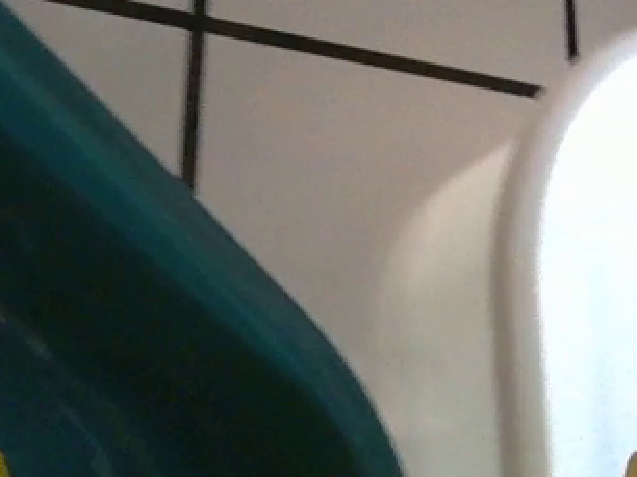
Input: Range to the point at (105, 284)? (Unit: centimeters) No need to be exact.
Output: 11 cm
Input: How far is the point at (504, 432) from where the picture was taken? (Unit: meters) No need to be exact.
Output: 0.13 m
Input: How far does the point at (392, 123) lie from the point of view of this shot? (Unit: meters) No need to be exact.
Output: 0.19 m
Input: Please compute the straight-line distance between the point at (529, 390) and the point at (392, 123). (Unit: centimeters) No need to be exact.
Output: 7 cm
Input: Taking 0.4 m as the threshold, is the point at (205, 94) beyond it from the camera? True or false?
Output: false
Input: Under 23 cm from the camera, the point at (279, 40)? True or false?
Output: true
